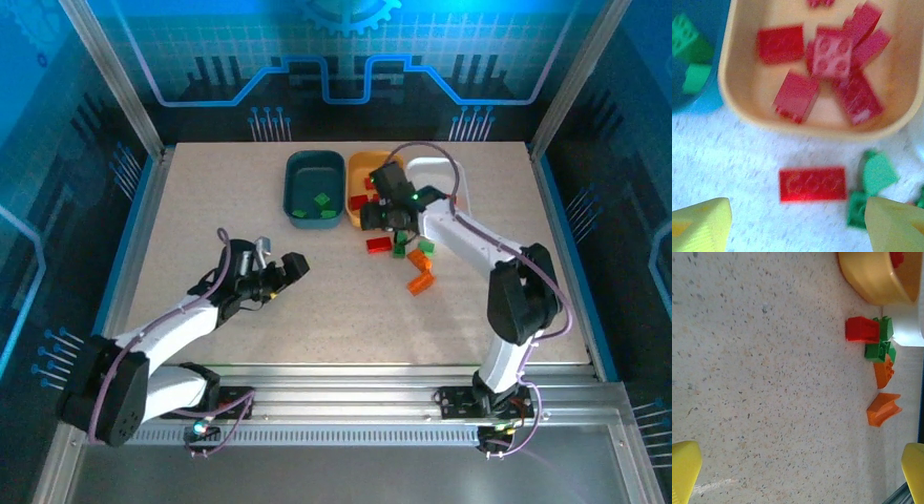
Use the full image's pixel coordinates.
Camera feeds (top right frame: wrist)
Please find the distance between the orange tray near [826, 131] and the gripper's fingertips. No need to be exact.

0.08 m

